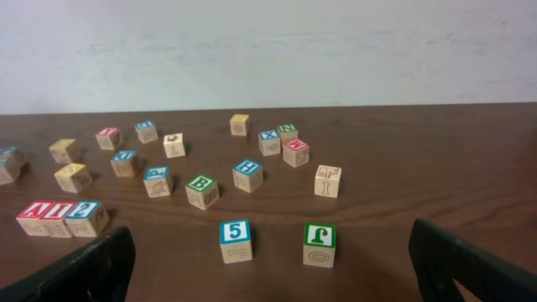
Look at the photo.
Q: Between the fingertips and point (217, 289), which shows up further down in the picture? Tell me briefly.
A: Point (217, 289) is further down in the picture.
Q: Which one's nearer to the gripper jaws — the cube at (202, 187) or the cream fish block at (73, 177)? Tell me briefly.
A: The cube — that one's closer.
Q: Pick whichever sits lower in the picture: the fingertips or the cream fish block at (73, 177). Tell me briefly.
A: In the picture, the fingertips appear lower than the cream fish block at (73, 177).
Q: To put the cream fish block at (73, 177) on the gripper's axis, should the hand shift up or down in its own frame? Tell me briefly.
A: You'd move down.
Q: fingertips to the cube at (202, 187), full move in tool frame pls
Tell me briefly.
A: Go 3.2 inches left, 4.5 inches down and 8.6 inches forward.
